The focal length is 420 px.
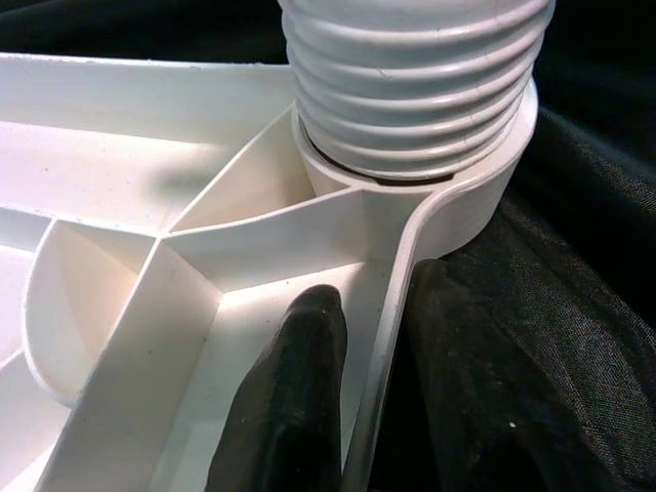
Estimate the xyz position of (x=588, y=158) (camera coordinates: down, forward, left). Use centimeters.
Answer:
(-2.4, 11.6, -7.2)

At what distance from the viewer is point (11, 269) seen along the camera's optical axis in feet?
0.528

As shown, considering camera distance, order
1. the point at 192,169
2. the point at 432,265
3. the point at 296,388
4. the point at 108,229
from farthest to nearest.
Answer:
the point at 192,169, the point at 108,229, the point at 432,265, the point at 296,388

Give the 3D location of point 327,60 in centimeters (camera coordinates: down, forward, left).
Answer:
(-3.3, 7.4, 0.1)

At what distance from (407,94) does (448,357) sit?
4.6 centimetres

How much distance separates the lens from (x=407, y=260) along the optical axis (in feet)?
0.283

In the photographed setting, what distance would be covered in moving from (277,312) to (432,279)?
2.40 inches

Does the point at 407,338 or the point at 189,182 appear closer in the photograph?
the point at 407,338

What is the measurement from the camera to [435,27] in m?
0.065

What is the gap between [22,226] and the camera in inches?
5.92

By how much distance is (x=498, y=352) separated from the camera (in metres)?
0.064

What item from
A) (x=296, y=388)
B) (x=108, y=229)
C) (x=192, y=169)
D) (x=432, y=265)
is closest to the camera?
(x=296, y=388)

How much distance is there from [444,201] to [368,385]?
1.71 inches

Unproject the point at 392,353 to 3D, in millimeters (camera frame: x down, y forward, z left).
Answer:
(21, 80, -11)

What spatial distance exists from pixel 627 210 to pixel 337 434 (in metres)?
0.097

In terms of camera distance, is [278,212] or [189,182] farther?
[189,182]

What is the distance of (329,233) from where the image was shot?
116 millimetres

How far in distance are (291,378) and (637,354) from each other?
0.091m

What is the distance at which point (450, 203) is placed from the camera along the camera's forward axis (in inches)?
3.75

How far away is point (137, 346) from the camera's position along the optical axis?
114mm

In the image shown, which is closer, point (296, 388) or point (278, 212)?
point (296, 388)

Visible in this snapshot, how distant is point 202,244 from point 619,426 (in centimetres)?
11.6

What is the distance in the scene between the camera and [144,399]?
0.113m
